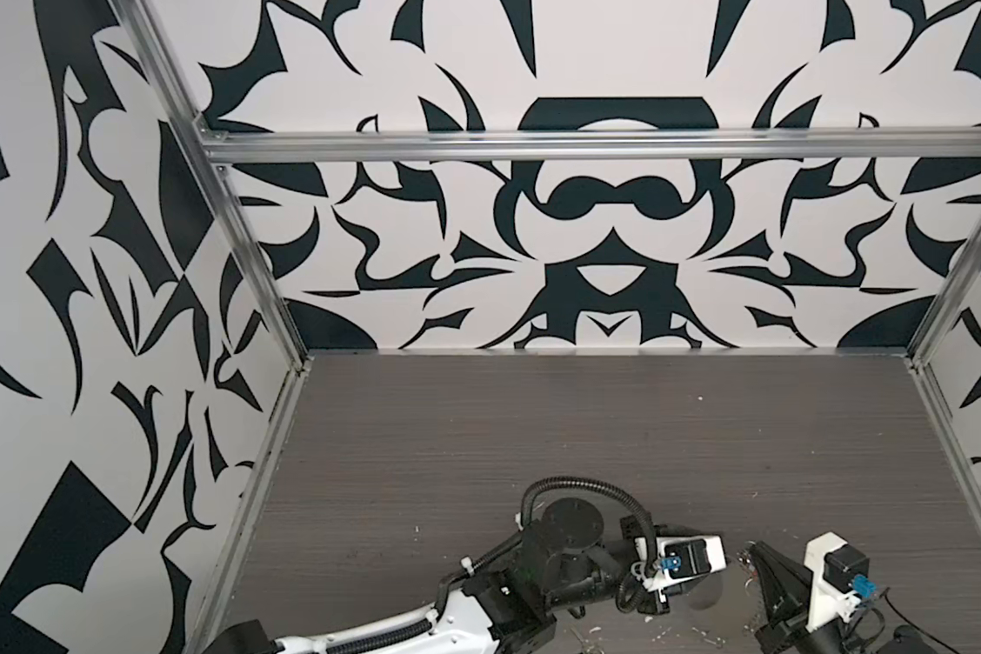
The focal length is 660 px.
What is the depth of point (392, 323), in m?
1.236
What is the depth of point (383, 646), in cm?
49.2
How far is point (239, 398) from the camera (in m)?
1.104
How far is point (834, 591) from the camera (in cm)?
58.7
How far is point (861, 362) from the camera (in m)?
1.262
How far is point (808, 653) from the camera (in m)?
0.636
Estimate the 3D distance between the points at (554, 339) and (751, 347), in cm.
38.7
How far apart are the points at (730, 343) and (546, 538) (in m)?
0.829
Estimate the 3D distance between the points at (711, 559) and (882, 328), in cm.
86.0
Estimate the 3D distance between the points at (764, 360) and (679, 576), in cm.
76.5
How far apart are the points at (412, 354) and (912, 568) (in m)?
0.934
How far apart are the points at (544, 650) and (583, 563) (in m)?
0.354
